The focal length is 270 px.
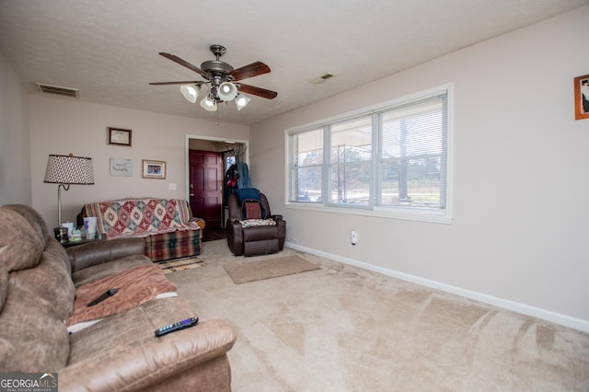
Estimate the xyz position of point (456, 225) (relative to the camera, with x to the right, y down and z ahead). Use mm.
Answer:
(1700, 313, 2785)

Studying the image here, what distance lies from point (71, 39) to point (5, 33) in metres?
0.51

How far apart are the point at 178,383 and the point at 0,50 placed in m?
3.70

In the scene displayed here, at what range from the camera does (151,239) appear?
3.94 m

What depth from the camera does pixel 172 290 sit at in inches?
69.1

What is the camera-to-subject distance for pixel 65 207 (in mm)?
4207

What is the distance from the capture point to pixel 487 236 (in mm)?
2578

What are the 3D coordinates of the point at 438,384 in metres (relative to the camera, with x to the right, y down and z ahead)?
(0.83, 1.09, 1.54)

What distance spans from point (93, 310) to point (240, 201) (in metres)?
3.36

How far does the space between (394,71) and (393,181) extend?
4.40ft

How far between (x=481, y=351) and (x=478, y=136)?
6.28ft

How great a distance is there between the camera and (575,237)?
2135mm

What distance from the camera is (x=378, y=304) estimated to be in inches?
101

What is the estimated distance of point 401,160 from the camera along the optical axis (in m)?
3.29

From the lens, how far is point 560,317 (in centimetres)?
218

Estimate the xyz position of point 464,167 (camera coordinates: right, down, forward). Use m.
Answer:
(1.74, -0.30, 2.73)

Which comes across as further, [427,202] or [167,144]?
[167,144]

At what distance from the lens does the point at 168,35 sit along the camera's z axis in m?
2.45

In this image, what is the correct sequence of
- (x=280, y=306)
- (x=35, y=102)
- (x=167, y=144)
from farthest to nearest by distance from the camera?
(x=167, y=144), (x=35, y=102), (x=280, y=306)

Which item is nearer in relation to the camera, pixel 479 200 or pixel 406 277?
pixel 479 200

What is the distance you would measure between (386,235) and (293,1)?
2698 mm

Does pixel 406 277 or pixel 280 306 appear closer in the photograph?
pixel 280 306

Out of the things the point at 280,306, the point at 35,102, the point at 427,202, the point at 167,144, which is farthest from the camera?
the point at 167,144
